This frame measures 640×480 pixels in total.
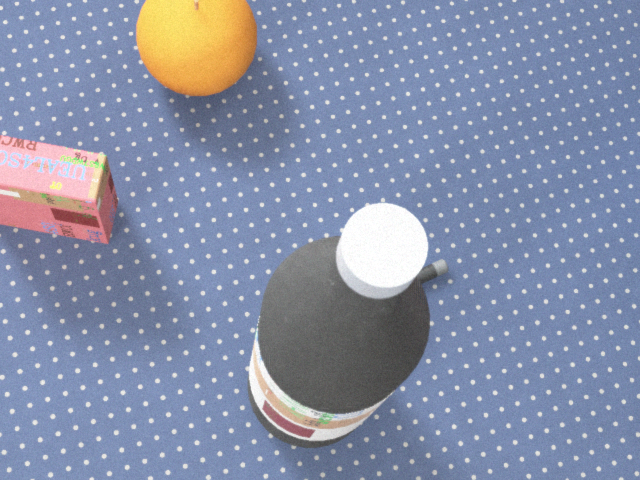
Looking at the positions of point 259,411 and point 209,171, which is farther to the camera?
point 209,171

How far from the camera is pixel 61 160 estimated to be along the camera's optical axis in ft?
1.996

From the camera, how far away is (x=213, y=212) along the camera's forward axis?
69.4 cm

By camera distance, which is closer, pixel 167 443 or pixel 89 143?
pixel 167 443

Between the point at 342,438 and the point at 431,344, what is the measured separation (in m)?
0.082

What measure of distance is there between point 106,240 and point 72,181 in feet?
0.248

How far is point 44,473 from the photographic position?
0.639m

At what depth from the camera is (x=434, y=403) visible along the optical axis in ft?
2.206

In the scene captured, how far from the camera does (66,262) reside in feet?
2.217

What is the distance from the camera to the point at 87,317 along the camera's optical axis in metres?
0.667

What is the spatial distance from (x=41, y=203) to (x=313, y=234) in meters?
0.170

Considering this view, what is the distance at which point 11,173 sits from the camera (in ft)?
1.980

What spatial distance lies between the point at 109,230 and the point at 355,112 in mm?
177

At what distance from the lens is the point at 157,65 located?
0.669 m

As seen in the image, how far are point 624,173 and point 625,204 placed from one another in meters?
0.022

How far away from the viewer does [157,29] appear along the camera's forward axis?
659 mm

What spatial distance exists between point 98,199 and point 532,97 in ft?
0.990

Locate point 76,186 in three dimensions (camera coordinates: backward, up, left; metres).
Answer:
(-0.605, 0.029, 0.133)

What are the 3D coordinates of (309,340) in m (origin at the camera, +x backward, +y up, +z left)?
(-0.456, -0.042, 0.004)

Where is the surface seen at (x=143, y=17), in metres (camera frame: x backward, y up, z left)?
(-0.669, 0.135, 0.107)
